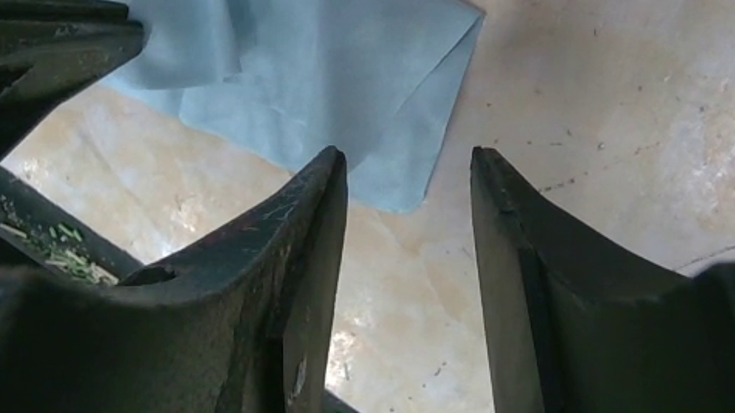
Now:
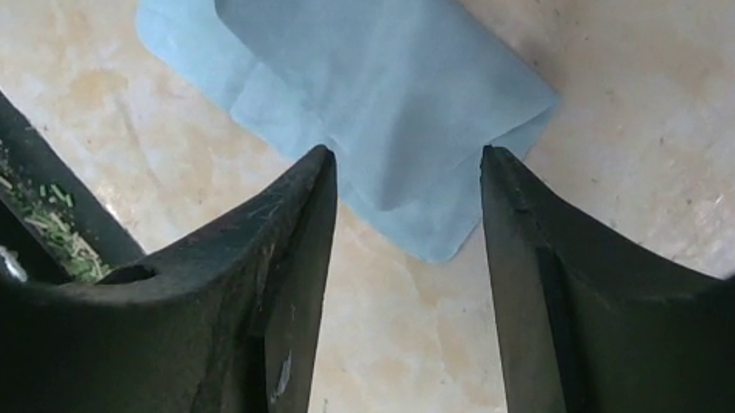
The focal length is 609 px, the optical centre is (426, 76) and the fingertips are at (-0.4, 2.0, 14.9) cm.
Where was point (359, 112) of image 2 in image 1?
[307, 88]
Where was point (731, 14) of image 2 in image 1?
out of view
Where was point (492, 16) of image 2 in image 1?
out of view
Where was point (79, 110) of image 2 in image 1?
[51, 151]
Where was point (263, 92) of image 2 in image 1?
[202, 90]
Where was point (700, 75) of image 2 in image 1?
out of view
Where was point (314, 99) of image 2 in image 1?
[269, 92]
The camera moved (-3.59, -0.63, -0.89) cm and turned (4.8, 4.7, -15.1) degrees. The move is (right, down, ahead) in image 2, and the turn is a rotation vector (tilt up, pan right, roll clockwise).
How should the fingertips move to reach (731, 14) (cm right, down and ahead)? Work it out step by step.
Match in image 1: out of view, so can't triangulate
Depth ≈ 16.8 cm
Right of the camera = (x − centre x) × depth / focal length = (731 − 426) × 16.8 / 609 = 8.4 cm
Down from the camera = (y − centre y) × depth / focal length = (14 − 76) × 16.8 / 609 = -1.7 cm
Offset = (right, down, depth) − fingertips = (8.4, -1.7, 16.8) − (-0.4, 2.0, 14.9) = (8.8, -3.7, 1.9) cm
Between the fingers? no
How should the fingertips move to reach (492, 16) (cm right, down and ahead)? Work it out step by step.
Match in image 1: out of view, so can't triangulate
Depth ≈ 18.3 cm
Right of the camera = (x − centre x) × depth / focal length = (492 − 426) × 18.3 / 609 = 2.0 cm
Down from the camera = (y − centre y) × depth / focal length = (16 − 76) × 18.3 / 609 = -1.8 cm
Offset = (right, down, depth) − fingertips = (2.0, -1.8, 18.3) − (-0.4, 2.0, 14.9) = (2.4, -3.8, 3.4) cm
Between the fingers? no
